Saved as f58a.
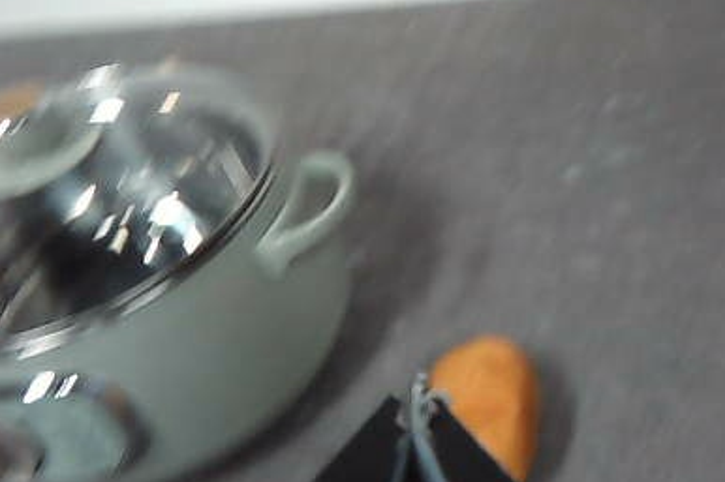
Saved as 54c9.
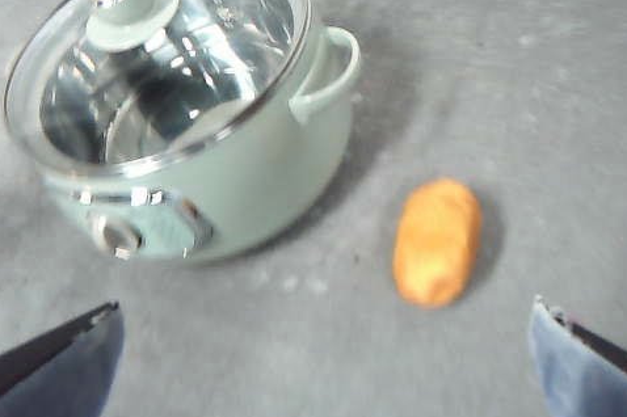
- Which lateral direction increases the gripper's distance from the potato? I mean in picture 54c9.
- Left.
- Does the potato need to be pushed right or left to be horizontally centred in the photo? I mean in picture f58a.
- Left.
